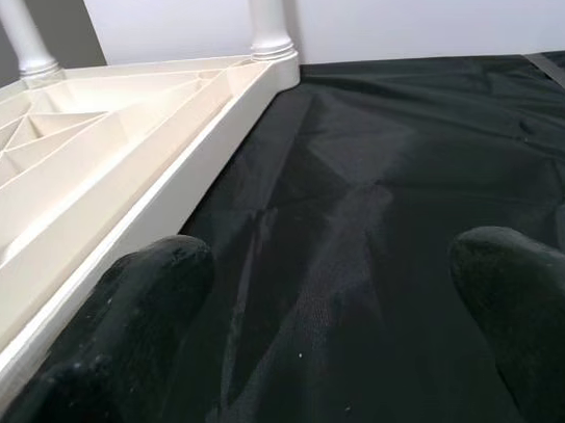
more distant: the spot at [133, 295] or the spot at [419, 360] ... the spot at [419, 360]
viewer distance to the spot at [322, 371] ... 6.3 inches
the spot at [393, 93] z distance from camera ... 16.0 inches
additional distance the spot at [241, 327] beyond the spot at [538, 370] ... 4.6 inches
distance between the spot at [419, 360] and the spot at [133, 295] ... 4.8 inches
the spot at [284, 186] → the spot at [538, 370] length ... 8.8 inches
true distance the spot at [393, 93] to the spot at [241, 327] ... 11.9 inches
